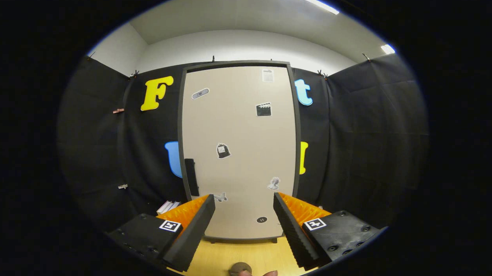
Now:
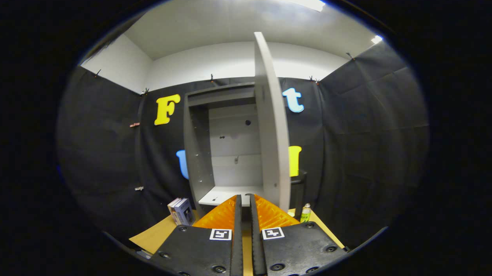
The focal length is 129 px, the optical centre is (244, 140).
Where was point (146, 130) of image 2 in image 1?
[131, 117]
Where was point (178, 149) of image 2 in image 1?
[168, 140]
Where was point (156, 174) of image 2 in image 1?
[142, 170]
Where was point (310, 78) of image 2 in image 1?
[319, 72]
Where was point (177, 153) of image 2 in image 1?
[166, 144]
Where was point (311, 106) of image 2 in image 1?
[320, 101]
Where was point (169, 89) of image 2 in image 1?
[162, 70]
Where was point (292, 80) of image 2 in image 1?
[301, 71]
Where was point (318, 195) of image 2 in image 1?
[318, 195]
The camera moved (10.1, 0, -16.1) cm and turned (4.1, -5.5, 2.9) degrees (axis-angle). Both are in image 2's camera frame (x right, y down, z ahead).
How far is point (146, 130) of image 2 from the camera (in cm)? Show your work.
Match in image 1: (131, 117)
Lens distortion: too large to triangulate
Estimated depth ≈ 99.4 cm
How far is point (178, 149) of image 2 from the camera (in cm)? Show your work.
Match in image 1: (168, 140)
Lens distortion: too large to triangulate
Estimated depth ≈ 100.5 cm
